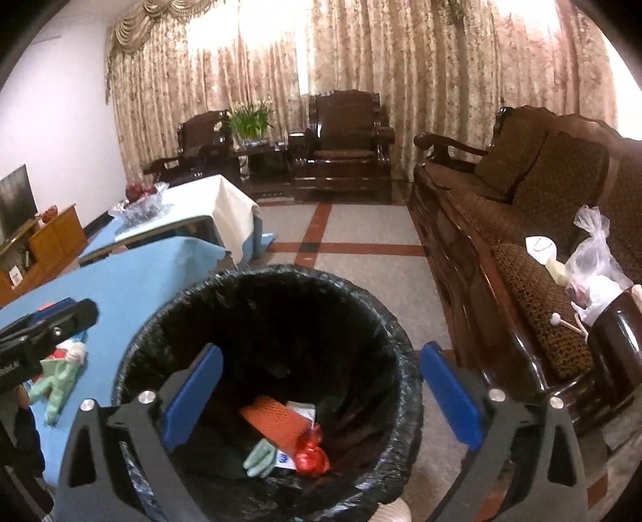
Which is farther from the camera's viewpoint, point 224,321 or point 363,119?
point 363,119

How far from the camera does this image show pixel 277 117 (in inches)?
88.19

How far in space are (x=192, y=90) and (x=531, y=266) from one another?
342.5 centimetres

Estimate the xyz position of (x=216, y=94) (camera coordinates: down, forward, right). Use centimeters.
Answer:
(-205.0, 208.7, -120.1)

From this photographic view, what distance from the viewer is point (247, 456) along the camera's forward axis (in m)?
0.324

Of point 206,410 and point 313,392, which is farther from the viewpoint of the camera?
point 313,392

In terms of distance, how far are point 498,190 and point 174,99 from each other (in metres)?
3.528

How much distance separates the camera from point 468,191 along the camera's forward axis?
1.018 m

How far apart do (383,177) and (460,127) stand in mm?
1307

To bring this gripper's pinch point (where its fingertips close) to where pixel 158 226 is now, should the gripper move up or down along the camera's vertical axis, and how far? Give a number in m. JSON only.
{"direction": "up", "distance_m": 0.182}

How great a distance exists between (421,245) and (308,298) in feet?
3.957

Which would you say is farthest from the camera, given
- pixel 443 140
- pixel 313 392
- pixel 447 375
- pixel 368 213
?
pixel 368 213

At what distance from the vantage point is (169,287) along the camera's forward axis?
0.394 metres

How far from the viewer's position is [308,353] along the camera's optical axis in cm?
37.0

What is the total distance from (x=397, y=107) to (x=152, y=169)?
8.581 feet

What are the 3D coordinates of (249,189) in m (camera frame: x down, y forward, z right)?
(-0.803, 2.196, -0.690)

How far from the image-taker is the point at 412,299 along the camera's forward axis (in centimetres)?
100.7

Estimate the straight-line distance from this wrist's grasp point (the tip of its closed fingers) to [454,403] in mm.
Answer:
75

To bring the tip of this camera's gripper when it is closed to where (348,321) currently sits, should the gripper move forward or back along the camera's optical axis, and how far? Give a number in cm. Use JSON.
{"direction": "forward", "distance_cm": 16.8}

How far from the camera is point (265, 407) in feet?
1.230

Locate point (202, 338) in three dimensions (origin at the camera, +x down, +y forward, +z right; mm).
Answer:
(95, 321, -174)

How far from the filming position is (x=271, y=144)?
77.04 inches

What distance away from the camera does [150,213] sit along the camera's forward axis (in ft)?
2.288

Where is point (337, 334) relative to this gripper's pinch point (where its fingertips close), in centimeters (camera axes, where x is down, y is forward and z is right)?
(4.4, 18.9, 2.0)

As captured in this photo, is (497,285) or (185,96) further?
(185,96)

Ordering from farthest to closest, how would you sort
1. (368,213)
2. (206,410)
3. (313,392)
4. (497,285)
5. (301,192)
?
(301,192)
(368,213)
(497,285)
(313,392)
(206,410)

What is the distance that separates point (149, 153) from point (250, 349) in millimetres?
3745
